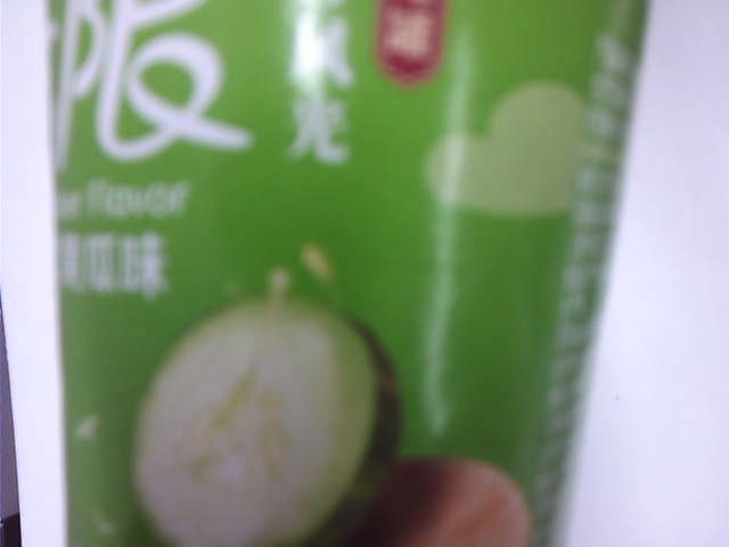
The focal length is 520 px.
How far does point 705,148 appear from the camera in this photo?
22.0 cm

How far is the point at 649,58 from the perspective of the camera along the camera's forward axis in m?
0.227

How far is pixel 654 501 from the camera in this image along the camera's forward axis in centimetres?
21.5

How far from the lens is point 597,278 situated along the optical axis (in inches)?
8.76

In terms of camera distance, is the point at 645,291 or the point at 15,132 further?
the point at 15,132

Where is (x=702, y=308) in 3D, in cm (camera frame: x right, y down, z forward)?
(13.6, 1.4, 21.6)

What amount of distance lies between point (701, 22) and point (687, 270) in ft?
0.353

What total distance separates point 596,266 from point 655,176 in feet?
0.155

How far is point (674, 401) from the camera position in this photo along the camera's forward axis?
216 mm

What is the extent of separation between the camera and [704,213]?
218 mm

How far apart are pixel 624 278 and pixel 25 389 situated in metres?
0.329

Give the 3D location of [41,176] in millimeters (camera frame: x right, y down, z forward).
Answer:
(-200, -59, 312)

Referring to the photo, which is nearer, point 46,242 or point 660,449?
point 660,449

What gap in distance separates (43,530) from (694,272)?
0.361 meters

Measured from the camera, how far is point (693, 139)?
22.1cm

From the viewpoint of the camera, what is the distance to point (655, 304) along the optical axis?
220 millimetres

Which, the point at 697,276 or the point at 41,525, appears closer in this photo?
the point at 697,276

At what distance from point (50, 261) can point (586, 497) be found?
0.311 metres

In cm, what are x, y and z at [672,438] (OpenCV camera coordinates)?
(12.3, 6.8, 21.5)

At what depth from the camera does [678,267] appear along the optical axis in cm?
21.9

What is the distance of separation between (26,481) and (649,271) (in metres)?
0.349
